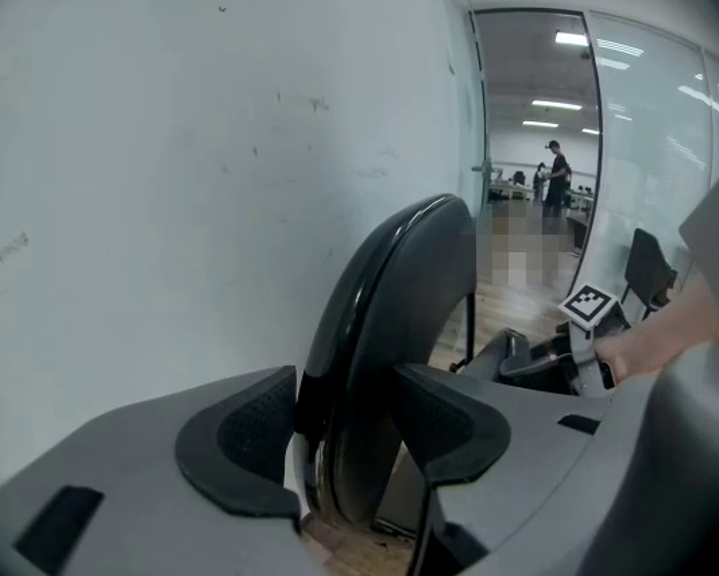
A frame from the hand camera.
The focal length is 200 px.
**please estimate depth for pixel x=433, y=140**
46.4 cm

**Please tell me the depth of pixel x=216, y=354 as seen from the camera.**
15.7 cm

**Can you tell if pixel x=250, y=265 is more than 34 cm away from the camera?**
No

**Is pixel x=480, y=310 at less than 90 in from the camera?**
Yes

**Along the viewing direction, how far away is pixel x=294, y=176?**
17.3 cm

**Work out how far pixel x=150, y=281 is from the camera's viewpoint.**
9.9 cm

